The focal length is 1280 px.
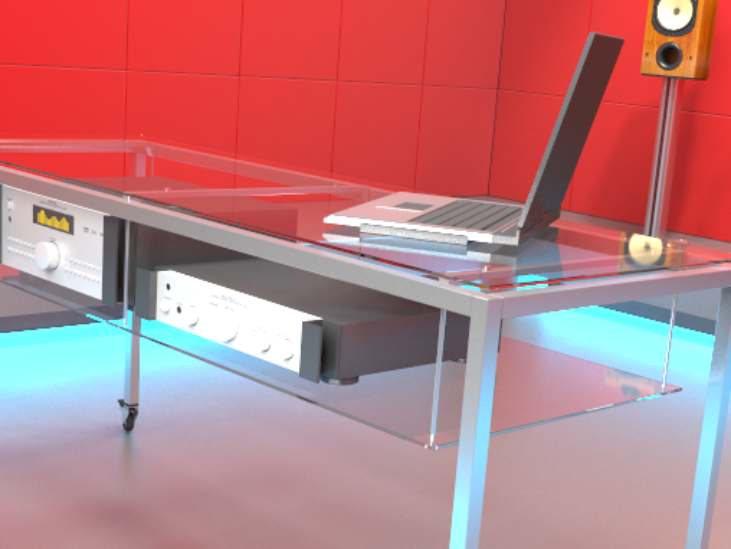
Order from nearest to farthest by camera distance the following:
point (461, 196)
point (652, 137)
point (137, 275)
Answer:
1. point (137, 275)
2. point (652, 137)
3. point (461, 196)

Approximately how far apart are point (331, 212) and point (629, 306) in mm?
3114

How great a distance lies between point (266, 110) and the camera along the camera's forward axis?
5133mm

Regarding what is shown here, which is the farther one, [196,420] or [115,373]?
[115,373]

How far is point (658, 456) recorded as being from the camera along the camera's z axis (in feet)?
10.2

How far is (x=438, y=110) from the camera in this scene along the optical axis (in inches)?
228

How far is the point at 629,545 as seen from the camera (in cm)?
251

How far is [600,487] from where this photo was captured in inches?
112

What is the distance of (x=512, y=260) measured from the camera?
5.24 feet

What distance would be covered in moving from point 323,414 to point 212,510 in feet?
2.43

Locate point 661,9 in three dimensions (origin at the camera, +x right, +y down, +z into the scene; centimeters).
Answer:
(108, -96, 467)

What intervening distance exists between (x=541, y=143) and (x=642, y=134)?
56cm

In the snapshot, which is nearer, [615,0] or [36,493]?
[36,493]

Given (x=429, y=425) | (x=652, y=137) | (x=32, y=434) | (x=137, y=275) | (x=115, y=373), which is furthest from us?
(x=652, y=137)

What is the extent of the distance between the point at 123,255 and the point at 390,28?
3603 mm

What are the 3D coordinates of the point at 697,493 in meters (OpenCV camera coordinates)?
(0.49, 0.32, 1.84)

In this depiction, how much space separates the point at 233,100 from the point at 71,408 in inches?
83.3

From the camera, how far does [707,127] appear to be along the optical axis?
5196 mm

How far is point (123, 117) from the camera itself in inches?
185

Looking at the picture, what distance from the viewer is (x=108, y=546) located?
7.69 ft

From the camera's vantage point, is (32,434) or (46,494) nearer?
(46,494)

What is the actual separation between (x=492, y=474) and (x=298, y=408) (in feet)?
2.06

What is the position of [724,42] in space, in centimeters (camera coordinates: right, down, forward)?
(144, -93, 512)
